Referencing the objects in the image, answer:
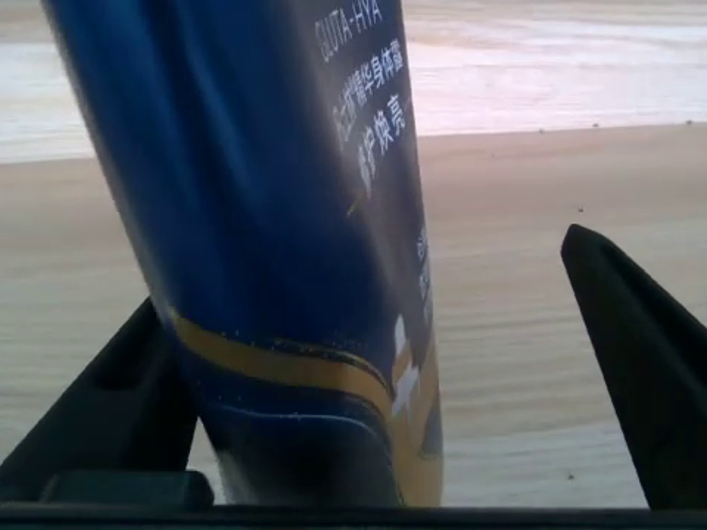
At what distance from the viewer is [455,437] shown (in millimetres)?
189

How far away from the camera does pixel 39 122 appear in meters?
0.407

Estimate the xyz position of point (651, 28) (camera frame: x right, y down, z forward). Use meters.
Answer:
(0.250, -0.198, 0.393)

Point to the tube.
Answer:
(282, 252)

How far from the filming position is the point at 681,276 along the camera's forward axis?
26.3 centimetres

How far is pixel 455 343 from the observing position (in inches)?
9.05

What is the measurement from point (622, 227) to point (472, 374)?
0.549 feet

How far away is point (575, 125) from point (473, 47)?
0.126m

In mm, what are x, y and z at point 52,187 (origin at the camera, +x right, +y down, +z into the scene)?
(-231, -60, 374)

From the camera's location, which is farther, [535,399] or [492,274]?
[492,274]

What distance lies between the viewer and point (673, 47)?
15.89 inches

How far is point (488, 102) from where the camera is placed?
0.422m

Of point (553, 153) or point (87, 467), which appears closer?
point (87, 467)

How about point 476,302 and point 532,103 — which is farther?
point 532,103

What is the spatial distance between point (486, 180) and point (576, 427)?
0.214 m

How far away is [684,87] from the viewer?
0.424 meters

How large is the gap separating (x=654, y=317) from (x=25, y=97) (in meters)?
0.468

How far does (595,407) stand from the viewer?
19.7cm
